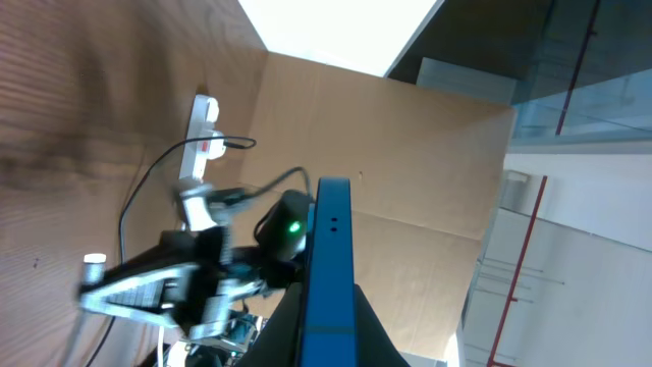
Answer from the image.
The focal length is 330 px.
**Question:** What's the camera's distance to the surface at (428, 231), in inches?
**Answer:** 40.0

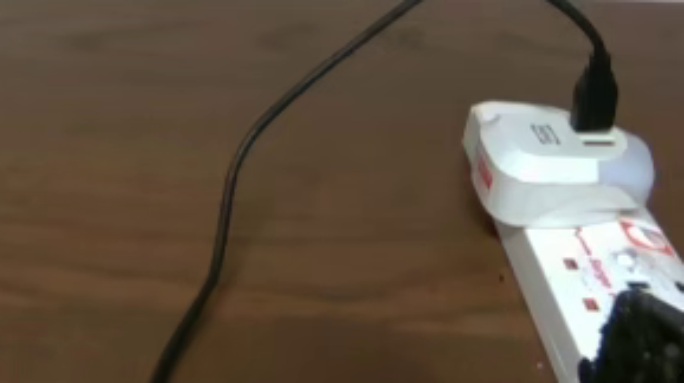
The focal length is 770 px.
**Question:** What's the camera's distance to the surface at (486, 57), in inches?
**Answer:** 20.5

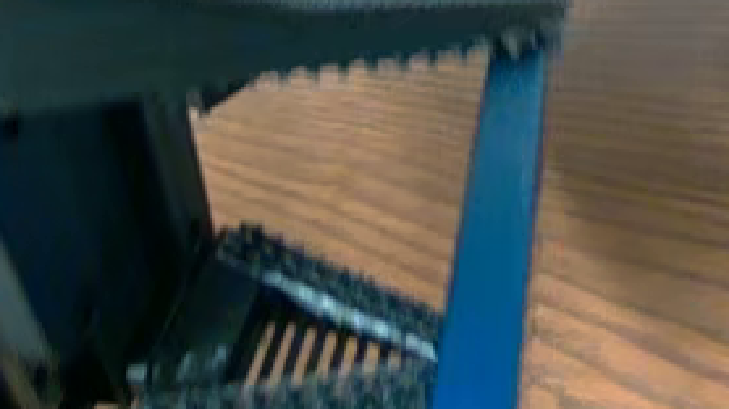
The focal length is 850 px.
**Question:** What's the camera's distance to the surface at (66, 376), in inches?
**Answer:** 6.4

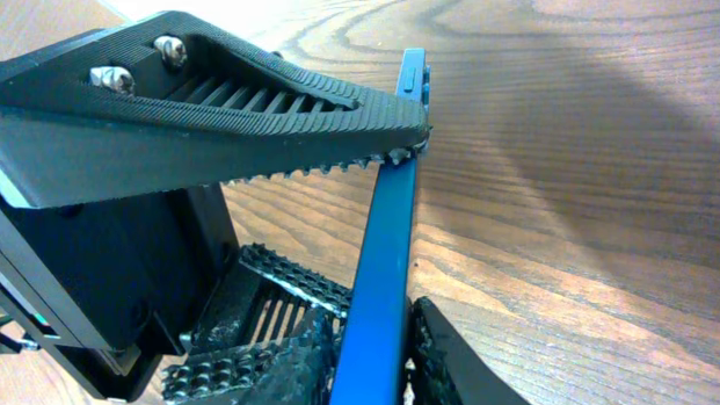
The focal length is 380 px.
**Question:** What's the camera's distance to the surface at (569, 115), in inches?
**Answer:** 9.8

